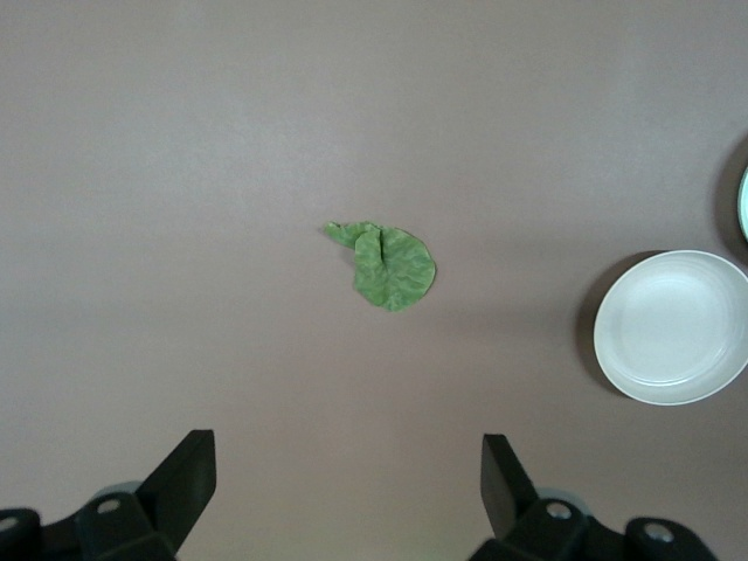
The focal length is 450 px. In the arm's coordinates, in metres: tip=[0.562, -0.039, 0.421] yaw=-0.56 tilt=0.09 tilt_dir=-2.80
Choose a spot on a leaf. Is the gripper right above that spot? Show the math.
Leaf: at (395, 268)
Spot straight below the gripper: (387, 282)
Offset right in the picture ≈ 0.010 m
Offset up in the picture ≈ 0.018 m
Picture right, in the arm's axes = (cos(yaw), sin(yaw)) = (cos(-0.56), sin(-0.56)) = (0.847, -0.531)
Picture up, in the arm's axes = (-sin(yaw), cos(yaw)) = (0.531, 0.847)
Move = offset right × picture right + offset up × picture up = 0.010 × (0.847, -0.531) + 0.018 × (0.531, 0.847) = (0.018, 0.010) m
Goal = tip + move = (0.562, -0.039) + (0.018, 0.010) = (0.580, -0.029) m
Length of the move = √(0.018² + 0.010²) = 0.021 m
Lined up (within 0.02 m)? 0.021 ≥ 0.02, so no
